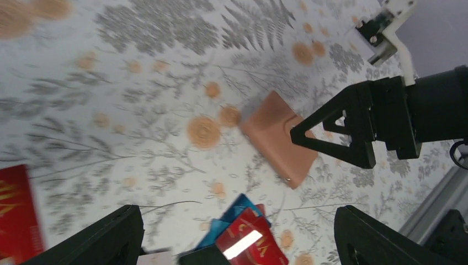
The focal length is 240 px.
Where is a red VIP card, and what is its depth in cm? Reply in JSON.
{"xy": [21, 247], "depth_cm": 18.9}
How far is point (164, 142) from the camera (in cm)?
25.6
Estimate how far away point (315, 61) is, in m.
0.39
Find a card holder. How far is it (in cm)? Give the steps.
Location: (267, 127)
Edge pixels: (258, 108), (309, 168)
Apparent size = sqrt((309 - 258)**2 + (168 - 108)**2) = 79 px
Real size ~ 10.4 cm
Depth = focal length * real size / apparent size = 240 * 10.4 / 79 = 31.6 cm
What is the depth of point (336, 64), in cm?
40.7
